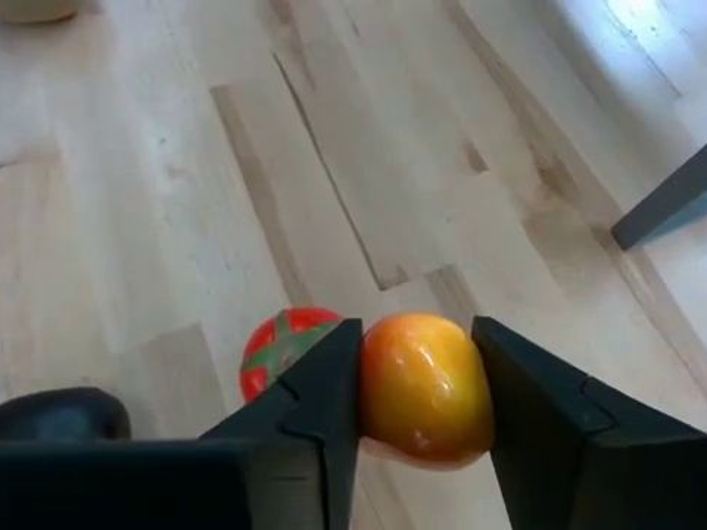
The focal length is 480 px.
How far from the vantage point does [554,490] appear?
0.066 metres

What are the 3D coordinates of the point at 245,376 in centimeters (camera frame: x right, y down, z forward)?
(-4.2, 4.4, 19.1)

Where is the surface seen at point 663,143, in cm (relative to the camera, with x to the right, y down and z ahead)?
(18.9, -7.4, 27.9)

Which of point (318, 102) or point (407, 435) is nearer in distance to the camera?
point (407, 435)

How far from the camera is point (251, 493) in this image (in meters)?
0.038

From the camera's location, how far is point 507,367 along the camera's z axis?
8.1 centimetres

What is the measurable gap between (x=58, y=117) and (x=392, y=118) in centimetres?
19.0

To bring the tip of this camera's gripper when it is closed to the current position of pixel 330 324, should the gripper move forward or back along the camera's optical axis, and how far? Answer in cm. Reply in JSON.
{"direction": "forward", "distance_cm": 8.3}

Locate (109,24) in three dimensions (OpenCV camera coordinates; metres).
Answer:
(-0.151, -0.149, 0.305)

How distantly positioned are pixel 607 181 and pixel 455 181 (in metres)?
0.089

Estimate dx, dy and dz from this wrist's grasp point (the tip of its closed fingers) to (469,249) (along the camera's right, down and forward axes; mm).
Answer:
(44, -26, 145)

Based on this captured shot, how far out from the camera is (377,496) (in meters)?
0.211

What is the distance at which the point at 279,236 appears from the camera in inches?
10.03

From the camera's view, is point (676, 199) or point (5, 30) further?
point (5, 30)

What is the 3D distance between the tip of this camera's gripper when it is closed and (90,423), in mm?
147

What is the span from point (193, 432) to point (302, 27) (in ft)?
0.807

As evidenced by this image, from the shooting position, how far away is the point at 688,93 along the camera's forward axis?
293 mm

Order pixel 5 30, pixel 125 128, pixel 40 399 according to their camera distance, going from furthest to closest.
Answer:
pixel 5 30 > pixel 125 128 > pixel 40 399

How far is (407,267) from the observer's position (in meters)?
0.249

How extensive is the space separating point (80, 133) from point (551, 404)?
292 millimetres

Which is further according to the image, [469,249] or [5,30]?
[5,30]

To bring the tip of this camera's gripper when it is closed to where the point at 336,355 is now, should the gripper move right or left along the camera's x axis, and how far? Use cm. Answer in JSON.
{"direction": "left", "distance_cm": 2.0}

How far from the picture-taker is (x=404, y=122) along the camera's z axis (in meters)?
0.281

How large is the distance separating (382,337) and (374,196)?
0.584 feet

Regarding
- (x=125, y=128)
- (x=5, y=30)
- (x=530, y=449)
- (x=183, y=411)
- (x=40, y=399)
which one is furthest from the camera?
(x=5, y=30)

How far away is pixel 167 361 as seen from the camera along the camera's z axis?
23.2 centimetres

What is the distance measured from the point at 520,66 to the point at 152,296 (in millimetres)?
256
